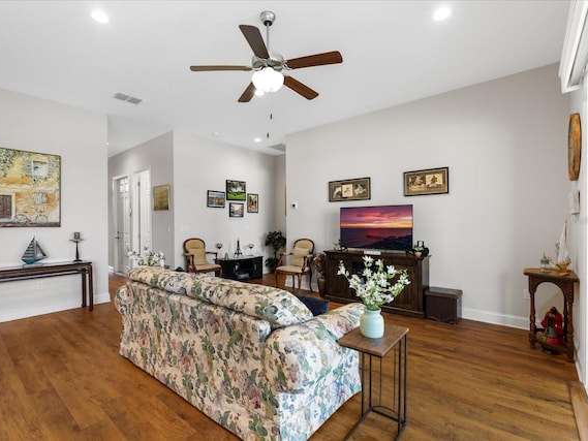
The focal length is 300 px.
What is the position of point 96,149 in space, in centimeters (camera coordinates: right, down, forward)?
(-307, -111, 454)

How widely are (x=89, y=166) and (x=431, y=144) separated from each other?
197 inches

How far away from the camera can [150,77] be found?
3485mm

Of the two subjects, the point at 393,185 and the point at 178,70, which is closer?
the point at 178,70

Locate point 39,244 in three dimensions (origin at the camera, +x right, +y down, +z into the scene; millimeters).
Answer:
(-3507, 326, 4000)

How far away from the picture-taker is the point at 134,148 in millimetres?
6634

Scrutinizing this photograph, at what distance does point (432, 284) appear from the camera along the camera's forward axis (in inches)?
165

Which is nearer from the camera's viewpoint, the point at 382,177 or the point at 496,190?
the point at 496,190

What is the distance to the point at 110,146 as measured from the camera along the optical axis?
21.3ft

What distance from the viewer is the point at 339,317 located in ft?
6.26

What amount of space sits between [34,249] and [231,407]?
3817 mm

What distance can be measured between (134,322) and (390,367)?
2.25 m

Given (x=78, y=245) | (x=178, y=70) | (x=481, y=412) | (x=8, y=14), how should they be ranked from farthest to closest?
(x=78, y=245) → (x=178, y=70) → (x=8, y=14) → (x=481, y=412)

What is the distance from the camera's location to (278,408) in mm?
1538

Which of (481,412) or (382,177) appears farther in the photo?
(382,177)

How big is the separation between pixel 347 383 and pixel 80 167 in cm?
466

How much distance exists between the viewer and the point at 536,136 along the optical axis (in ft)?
11.3

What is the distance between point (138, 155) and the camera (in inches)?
256

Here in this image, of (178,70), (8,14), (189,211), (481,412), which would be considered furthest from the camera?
(189,211)

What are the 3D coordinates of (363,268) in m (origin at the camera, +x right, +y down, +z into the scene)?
(1.01, 0.70, 4.48)

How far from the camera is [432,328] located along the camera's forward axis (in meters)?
3.54

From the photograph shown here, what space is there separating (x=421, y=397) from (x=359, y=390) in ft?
1.41

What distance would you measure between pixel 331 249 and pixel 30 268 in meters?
4.27
